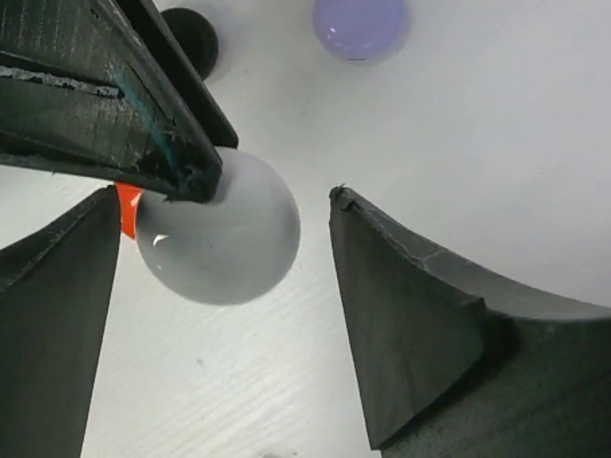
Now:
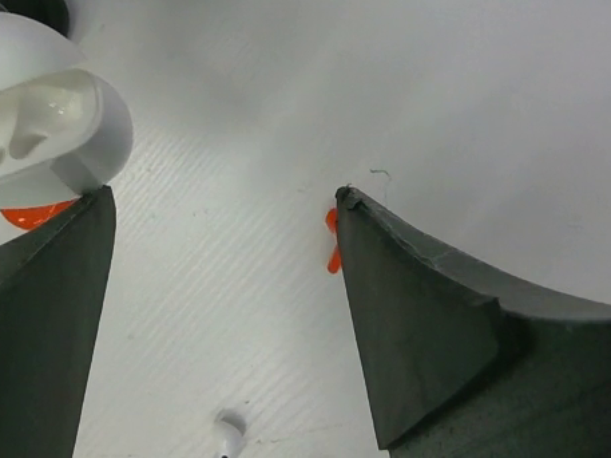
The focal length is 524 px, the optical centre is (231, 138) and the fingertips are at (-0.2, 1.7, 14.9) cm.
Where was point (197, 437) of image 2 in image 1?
out of view
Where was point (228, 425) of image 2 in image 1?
out of view
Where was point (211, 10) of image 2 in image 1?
[352, 83]
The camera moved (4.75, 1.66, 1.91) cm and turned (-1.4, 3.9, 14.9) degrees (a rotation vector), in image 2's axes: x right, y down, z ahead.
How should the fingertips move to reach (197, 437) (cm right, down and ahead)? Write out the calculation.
Match in image 1: out of view, so can't triangulate
Depth ≈ 27.4 cm
Right of the camera ≈ -1.8 cm
Down from the camera ≈ 15.8 cm
From the fingertips = (right, down, depth) - fingertips = (-1.8, 15.8, 27.4) - (-0.2, 1.7, 14.9) = (-1.6, 14.1, 12.5) cm
Would the fingertips close on that exact spot? no
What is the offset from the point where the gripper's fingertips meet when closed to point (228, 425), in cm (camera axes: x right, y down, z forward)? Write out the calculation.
Match in image 1: out of view, so can't triangulate
Depth ≈ 26.8 cm
Right of the camera = (x - centre x) * depth / focal length = (228 - 231) * 26.8 / 524 = -0.2 cm
Down from the camera = (y - centre y) * depth / focal length = (425 - 138) * 26.8 / 524 = 14.7 cm
From the fingertips = (right, down, depth) - fingertips = (-0.2, 14.7, 26.8) - (-0.2, 1.7, 14.9) = (0.0, 13.0, 11.9) cm
Would the fingertips close on that exact spot? no
